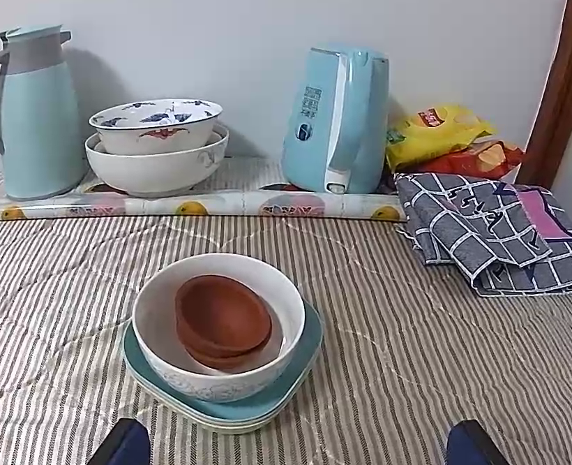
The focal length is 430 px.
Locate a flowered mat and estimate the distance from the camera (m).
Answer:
(194, 207), 0.514 m

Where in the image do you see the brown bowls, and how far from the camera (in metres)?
(222, 313), 0.316 metres

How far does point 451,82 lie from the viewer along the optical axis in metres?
0.670

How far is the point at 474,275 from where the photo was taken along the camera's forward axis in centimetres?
42.3

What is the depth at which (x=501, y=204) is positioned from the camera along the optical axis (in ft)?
1.735

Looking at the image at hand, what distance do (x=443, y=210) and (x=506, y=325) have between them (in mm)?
151

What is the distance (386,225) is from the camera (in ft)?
1.823

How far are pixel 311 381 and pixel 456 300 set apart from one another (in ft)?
0.669

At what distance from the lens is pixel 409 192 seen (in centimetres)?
52.0

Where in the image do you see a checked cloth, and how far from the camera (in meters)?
[501, 232], 0.510 meters

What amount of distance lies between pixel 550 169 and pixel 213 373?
748 millimetres

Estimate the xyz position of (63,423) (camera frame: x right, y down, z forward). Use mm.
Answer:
(-176, 140, 276)

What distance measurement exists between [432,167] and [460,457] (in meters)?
0.577

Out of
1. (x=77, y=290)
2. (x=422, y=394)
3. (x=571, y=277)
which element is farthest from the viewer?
(x=571, y=277)

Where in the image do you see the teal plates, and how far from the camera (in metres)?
[272,396], 0.276 metres

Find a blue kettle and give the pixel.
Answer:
[337, 117]

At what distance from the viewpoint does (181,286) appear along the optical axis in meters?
0.321

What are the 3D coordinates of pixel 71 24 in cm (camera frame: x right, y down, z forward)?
(-32.0, -33.1, 54.0)

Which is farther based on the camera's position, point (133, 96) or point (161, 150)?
point (133, 96)

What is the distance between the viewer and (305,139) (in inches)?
22.01

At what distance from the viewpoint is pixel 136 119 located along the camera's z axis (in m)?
0.599

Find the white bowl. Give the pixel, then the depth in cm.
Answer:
(166, 344), 28.3 cm

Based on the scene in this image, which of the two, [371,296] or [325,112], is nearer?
[371,296]
